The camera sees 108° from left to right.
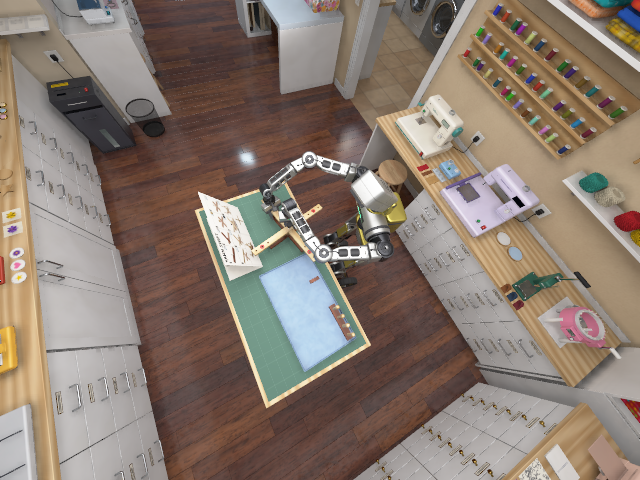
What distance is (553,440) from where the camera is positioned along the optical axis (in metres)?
1.18

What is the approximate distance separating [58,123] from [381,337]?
11.091 feet

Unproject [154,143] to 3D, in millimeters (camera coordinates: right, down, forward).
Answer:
(-1827, -1065, 2554)

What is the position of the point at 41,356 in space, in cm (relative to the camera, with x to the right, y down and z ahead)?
(-125.6, 52.6, 104.4)

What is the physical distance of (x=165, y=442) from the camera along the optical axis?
1648 millimetres

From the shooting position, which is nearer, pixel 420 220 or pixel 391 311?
pixel 420 220

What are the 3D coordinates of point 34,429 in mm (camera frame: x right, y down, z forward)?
(-1171, 777, 949)

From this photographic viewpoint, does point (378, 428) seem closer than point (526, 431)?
No

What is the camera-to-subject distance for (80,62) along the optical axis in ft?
6.57

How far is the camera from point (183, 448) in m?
1.65

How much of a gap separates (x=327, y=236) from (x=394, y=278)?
3.059ft

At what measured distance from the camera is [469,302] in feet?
6.19

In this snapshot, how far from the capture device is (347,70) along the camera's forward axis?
9.572ft

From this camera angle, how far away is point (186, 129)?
2.68m

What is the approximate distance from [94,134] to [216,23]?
8.607ft

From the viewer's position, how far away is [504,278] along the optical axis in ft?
5.18

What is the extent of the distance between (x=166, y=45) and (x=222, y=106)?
135.3 cm

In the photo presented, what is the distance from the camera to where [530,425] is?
4.410 ft

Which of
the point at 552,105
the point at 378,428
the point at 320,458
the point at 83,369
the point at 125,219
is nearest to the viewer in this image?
the point at 83,369

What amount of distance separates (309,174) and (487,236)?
1.81 m

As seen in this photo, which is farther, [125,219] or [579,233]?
[125,219]

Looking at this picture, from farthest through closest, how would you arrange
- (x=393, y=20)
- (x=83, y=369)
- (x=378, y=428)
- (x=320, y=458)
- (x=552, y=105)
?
1. (x=393, y=20)
2. (x=378, y=428)
3. (x=320, y=458)
4. (x=552, y=105)
5. (x=83, y=369)

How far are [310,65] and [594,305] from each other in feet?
11.72
